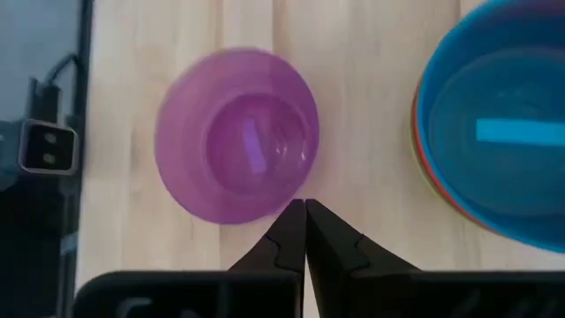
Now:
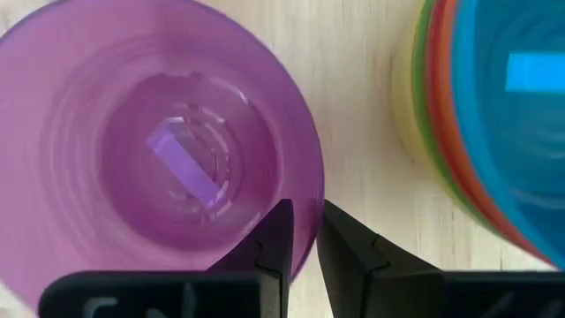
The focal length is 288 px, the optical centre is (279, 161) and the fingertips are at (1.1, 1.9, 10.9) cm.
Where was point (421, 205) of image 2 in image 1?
[440, 208]
